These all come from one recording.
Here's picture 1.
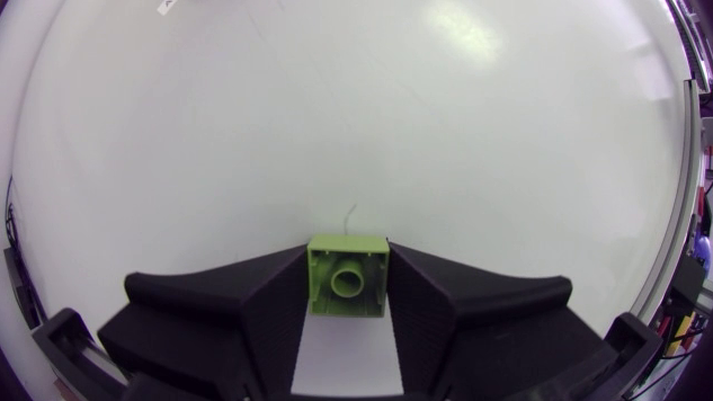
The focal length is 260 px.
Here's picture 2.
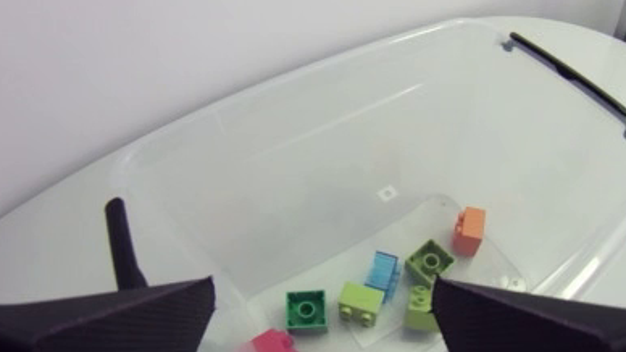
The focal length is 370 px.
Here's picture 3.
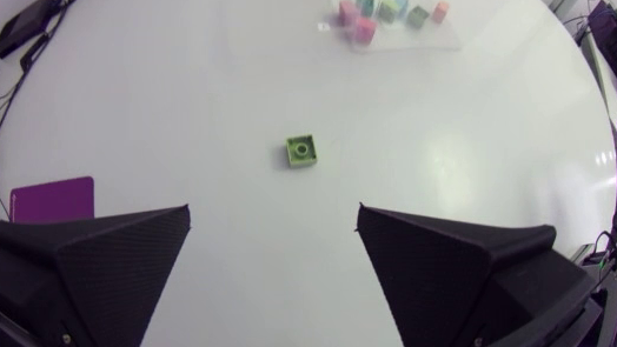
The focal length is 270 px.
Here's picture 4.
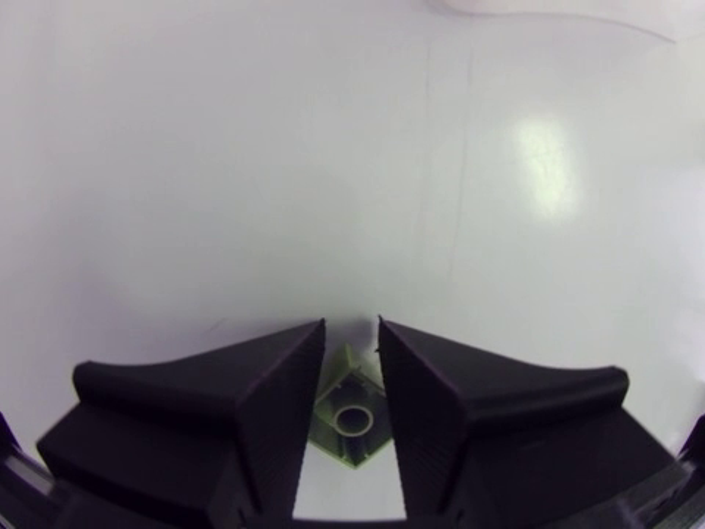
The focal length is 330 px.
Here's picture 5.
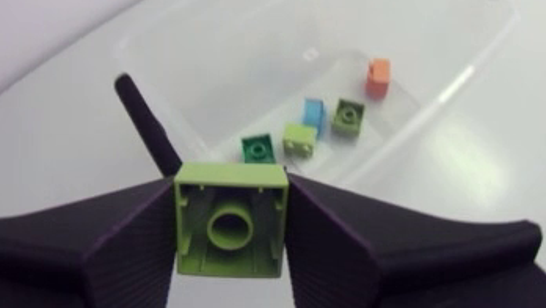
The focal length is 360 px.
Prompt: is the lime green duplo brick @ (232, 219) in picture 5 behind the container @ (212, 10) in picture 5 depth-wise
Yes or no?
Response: No.

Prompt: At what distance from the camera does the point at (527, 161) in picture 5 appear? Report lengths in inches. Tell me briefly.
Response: Around 13.6 inches.

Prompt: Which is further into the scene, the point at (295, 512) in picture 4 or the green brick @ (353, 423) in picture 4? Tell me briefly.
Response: The point at (295, 512) in picture 4 lies farther out.

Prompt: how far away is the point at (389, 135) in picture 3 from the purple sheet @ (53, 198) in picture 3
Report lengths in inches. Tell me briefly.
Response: Around 20.2 inches.

